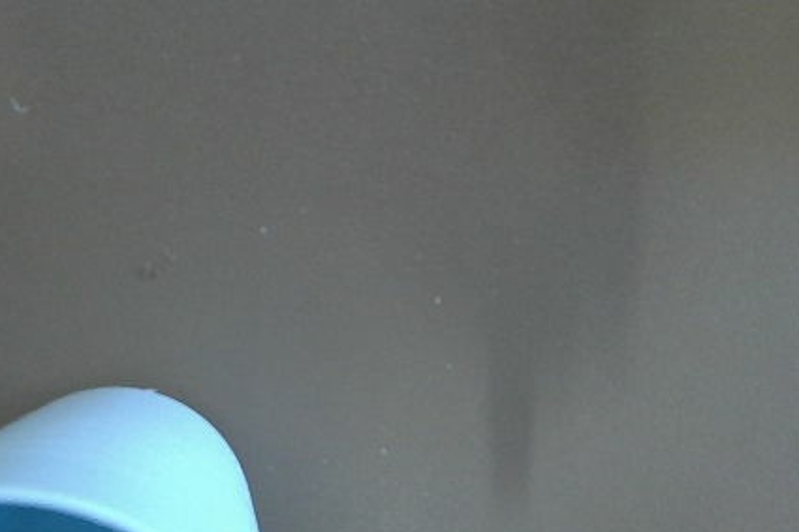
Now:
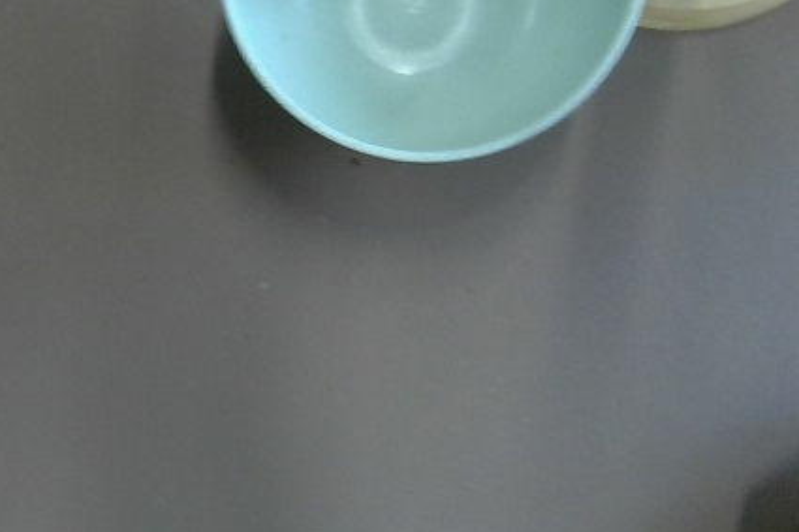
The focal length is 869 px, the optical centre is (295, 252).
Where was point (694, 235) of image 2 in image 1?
out of view
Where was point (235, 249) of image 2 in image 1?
out of view
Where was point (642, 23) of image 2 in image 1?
out of view
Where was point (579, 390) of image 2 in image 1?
out of view
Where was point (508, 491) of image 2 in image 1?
out of view
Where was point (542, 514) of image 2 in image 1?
out of view
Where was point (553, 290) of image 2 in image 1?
out of view
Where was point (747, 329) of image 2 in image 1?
out of view
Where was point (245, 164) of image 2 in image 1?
out of view
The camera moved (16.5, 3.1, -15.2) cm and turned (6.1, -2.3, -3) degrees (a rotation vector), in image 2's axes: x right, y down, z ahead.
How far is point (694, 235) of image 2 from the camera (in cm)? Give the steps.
Match in image 1: out of view, so can't triangulate
Depth ≈ 32.6 cm
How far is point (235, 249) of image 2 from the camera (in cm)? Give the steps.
Match in image 1: out of view, so can't triangulate
Depth ≈ 33.2 cm
